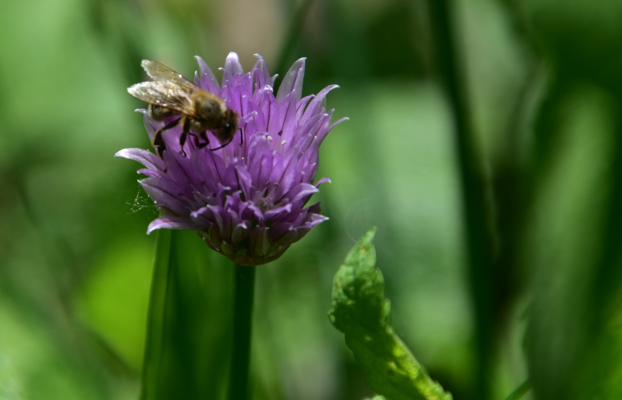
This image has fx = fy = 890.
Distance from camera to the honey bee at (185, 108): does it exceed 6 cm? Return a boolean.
True
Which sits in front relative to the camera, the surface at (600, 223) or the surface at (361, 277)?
surface at (361, 277)
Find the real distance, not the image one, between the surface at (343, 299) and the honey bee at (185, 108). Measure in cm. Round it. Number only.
3
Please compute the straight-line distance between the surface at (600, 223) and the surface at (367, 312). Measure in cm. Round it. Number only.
5
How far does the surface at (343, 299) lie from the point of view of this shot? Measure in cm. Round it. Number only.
10
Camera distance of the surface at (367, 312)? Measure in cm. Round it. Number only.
10
